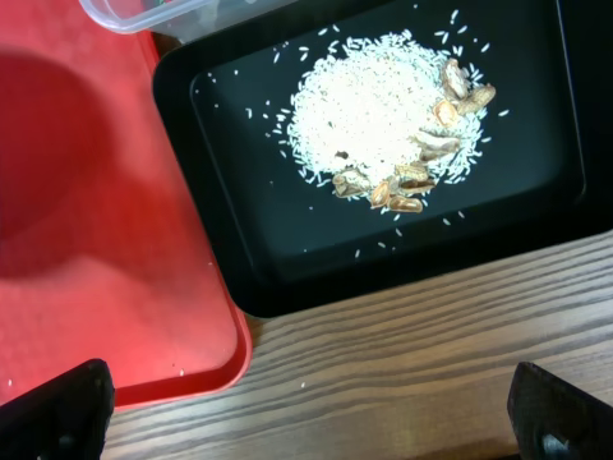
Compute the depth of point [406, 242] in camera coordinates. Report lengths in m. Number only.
0.305
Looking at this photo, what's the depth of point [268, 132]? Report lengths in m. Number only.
0.294
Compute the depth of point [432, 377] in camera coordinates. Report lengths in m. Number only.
0.335
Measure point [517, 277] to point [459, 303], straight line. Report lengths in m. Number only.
0.047
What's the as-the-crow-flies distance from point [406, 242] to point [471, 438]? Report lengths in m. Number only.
0.184
